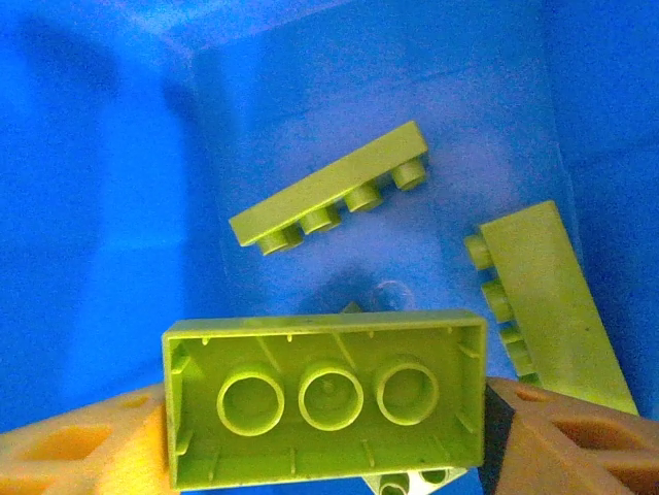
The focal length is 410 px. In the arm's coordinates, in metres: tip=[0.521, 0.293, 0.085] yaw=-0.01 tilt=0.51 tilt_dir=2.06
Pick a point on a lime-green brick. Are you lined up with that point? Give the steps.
Lime-green brick: at (309, 454)
Where the gripper would land: (331, 401)
Error right in the picture ≈ -0.002 m
Error up in the picture ≈ -0.007 m
Picture right, in the arm's axes = (cos(yaw), sin(yaw)) = (cos(-0.01), sin(-0.01)) = (1.000, -0.010)
Picture up, in the arm's axes = (-sin(yaw), cos(yaw)) = (0.010, 1.000)
Move = error right × picture right + error up × picture up = -0.002 × (1.000, -0.010) + (-0.007) × (0.010, 1.000) = (-0.002, -0.007) m
New position = tip + move = (0.521, 0.293) + (-0.002, -0.007) = (0.519, 0.286) m
Distance to move = √((-0.002)² + (-0.007)²) = 0.007 m
Lined up (within 0.02 m)? 0.007 < 0.02, so yes
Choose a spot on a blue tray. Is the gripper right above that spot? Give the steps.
Blue tray: at (93, 206)
Where the gripper would land: (331, 401)
Error right in the picture ≈ -0.071 m
Error up in the picture ≈ 0.048 m
Picture right, in the arm's axes = (cos(yaw), sin(yaw)) = (cos(-0.01), sin(-0.01)) = (1.000, -0.010)
Picture up, in the arm's axes = (-sin(yaw), cos(yaw)) = (0.010, 1.000)
Move = error right × picture right + error up × picture up = -0.071 × (1.000, -0.010) + 0.048 × (0.010, 1.000) = (-0.071, 0.049) m
New position = tip + move = (0.521, 0.293) + (-0.071, 0.049) = (0.450, 0.342) m
Distance to move = √((-0.071)² + 0.049²) = 0.086 m
Lined up (within 0.02 m)? 0.086 ≥ 0.02, so no
